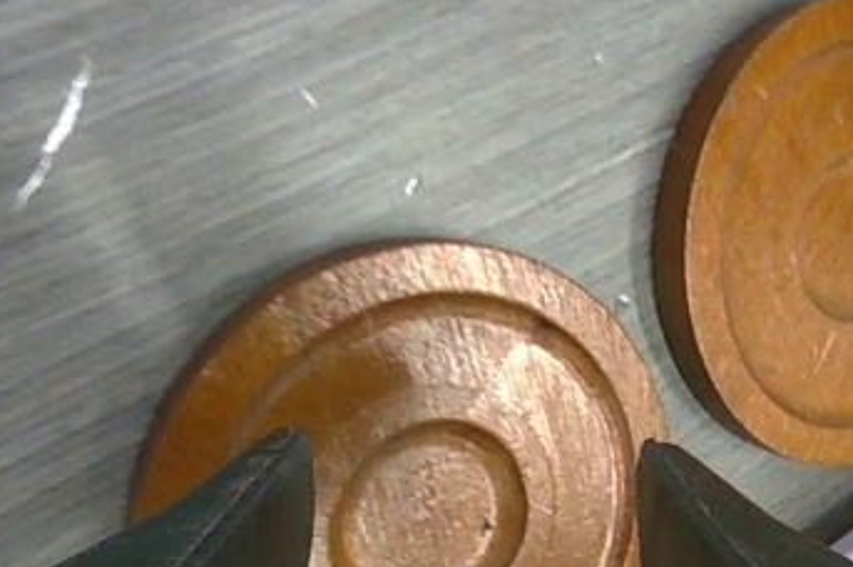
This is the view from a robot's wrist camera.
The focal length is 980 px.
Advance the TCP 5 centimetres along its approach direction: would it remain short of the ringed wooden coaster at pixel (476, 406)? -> no
